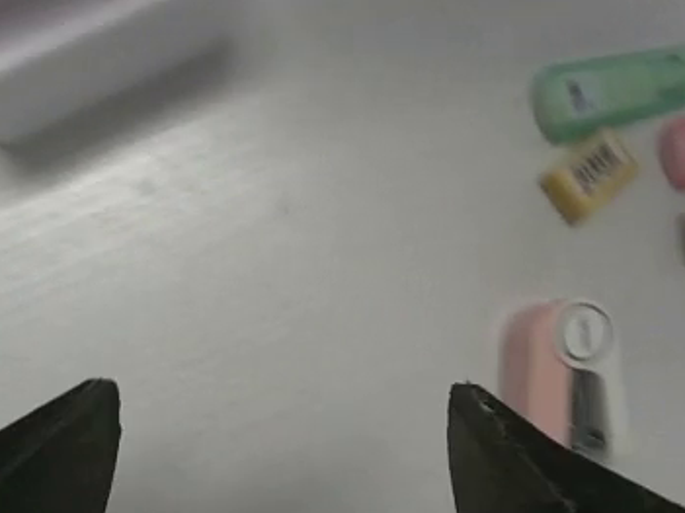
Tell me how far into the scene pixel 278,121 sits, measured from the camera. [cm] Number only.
27.8
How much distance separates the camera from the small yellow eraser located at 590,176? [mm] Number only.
299
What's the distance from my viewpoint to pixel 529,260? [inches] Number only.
11.9
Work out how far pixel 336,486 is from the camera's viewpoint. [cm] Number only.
27.1
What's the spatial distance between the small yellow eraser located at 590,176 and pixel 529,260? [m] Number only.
0.039
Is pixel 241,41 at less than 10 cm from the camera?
no
